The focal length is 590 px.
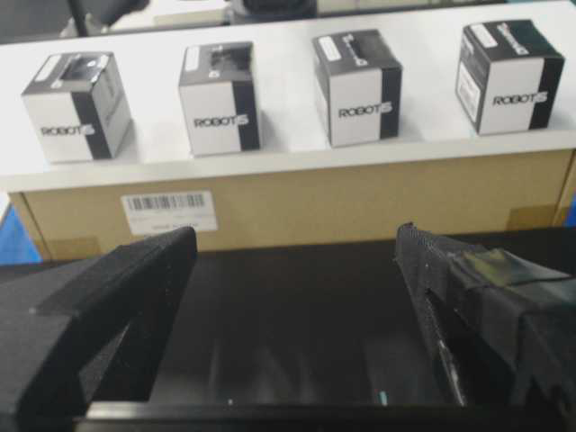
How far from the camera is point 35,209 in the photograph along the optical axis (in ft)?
1.47

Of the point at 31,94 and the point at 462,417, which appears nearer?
the point at 462,417

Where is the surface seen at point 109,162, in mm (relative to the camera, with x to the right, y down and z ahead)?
(-121, -42, 403)

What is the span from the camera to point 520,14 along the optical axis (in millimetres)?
531

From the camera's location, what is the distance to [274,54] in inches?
19.92

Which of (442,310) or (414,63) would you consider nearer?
(442,310)

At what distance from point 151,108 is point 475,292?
38.6 centimetres

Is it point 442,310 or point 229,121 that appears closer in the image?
point 442,310

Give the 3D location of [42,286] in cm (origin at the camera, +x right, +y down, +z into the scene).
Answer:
(-4.2, 1.1, 10.1)

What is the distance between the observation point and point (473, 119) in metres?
0.40

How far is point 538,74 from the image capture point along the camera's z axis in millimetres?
366

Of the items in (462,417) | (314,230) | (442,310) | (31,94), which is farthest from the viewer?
(314,230)

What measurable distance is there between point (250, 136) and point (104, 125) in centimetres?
9.7

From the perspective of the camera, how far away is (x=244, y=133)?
1.275ft

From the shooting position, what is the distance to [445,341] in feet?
0.44

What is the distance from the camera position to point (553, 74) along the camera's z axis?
0.37 m

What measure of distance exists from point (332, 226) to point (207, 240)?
0.334ft

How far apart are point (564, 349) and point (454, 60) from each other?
0.43 m

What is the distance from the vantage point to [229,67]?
37.7 centimetres

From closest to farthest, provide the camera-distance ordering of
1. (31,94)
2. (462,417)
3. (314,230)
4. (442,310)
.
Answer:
(462,417) < (442,310) < (31,94) < (314,230)

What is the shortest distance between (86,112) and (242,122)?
0.329ft

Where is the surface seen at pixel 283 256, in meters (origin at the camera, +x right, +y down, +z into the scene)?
(-0.002, 0.026, 0.470)

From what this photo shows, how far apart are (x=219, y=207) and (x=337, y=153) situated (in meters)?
0.11
